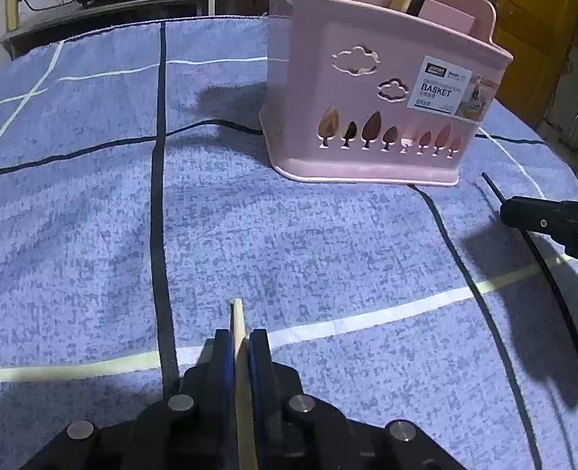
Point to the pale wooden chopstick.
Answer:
(250, 457)

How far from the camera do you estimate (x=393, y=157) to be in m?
0.200

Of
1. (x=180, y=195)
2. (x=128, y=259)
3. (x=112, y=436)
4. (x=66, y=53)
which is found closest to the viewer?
(x=112, y=436)

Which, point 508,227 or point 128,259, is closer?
point 128,259

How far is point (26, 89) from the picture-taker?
0.830 ft

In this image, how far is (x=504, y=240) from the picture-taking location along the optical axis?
0.194 meters

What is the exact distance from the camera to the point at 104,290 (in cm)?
12.6

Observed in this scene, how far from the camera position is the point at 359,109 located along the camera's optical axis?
16.8 cm

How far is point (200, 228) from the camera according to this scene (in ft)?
0.512

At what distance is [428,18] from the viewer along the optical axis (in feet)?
0.544

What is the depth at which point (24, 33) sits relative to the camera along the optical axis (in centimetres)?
65.5

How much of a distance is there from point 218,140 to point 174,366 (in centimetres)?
14.5

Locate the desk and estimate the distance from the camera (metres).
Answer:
[36, 229], 0.138 metres

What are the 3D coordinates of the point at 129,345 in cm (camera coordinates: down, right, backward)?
(4.4, -6.3, -11.3)

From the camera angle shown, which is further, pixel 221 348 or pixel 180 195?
pixel 180 195

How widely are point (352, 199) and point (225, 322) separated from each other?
10.3cm

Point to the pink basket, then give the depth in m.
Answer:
(374, 113), 0.172 m

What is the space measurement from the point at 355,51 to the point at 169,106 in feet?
0.516

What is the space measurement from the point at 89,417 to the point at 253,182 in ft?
0.476

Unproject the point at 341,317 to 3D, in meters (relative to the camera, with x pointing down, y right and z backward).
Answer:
(0.036, 0.024, -0.139)
